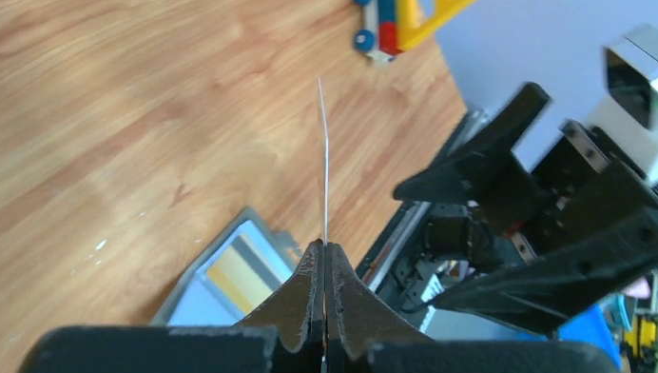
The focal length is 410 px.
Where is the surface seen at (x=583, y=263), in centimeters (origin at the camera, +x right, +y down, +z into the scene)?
(13.5, 4.1, 21.5)

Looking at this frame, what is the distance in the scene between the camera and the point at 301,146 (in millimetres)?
460

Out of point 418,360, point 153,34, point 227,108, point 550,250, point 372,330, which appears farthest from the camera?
point 227,108

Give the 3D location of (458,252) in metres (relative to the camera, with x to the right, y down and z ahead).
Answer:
(0.176, 0.090, 0.556)

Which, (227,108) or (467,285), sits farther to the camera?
(227,108)

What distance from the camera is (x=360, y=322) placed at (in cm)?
7.8

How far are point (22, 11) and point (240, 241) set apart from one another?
238 mm

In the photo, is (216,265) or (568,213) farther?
(216,265)

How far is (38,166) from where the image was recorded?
0.949ft

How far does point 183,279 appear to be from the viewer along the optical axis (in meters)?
0.345

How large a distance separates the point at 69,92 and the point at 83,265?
0.425 feet

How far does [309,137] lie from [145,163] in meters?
0.186

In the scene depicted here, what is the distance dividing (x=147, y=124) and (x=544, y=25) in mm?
591

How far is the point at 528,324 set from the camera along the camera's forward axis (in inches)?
9.93

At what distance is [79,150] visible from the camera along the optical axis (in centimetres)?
30.9

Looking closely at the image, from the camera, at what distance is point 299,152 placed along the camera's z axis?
1.496 ft

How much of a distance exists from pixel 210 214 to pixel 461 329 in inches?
18.34

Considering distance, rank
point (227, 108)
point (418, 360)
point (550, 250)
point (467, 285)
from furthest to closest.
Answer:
point (227, 108) → point (550, 250) → point (467, 285) → point (418, 360)

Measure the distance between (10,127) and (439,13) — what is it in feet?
1.424

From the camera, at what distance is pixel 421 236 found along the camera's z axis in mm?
582

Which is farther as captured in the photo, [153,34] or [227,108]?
[227,108]

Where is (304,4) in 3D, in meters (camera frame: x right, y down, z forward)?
(-0.028, -0.213, 0.486)

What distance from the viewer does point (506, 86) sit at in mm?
722
